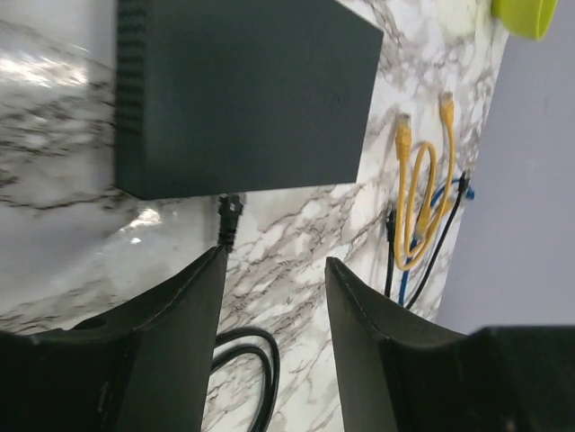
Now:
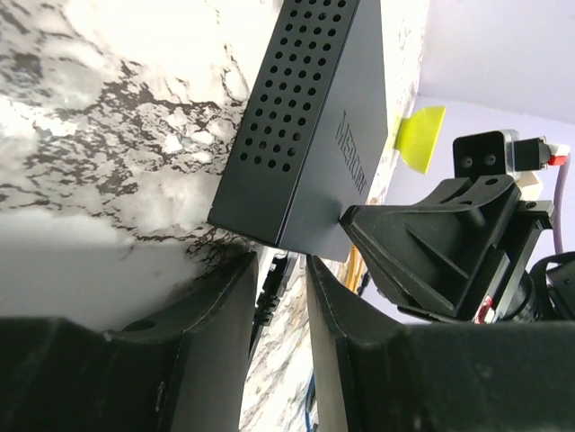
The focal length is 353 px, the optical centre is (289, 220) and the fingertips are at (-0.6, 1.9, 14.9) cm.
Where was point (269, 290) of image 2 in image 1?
[222, 223]
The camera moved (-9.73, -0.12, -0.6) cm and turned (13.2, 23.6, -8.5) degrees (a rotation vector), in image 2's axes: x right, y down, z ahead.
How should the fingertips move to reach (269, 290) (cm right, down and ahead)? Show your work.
Same point in image 1: (222, 223)
Lens distortion: small
With the camera's turn undone = (222, 223) rotated by (-13.2, -23.6, 8.5) degrees = (36, 291)
Disparity in x = 36 - 269 = -233 px
Pixels from centre = 36 - 289 = -253 px
Depth = (focal length · move right - pixels from centre · move ahead) / disparity = (353 · (-9.73) - (-253) · (-0.6)) / (-233) = (-3434.69 - 151.8) / (-233) = -3586.49 / (-233) = 15.4 cm
Right of the camera = (x - centre x) · depth / focal length = (269 - 289) · 15.4 / 353 = -0.9 cm
Down from the camera = (y - centre y) · depth / focal length = (290 - 220) · 15.4 / 353 = 3.1 cm
Offset = (right, down, depth) - fingertips = (-0.9, 3.1, 15.4) - (-0.6, 1.9, 14.9) = (-0.3, 1.2, 0.5) cm
Would closing now pinch that exact spot? maybe
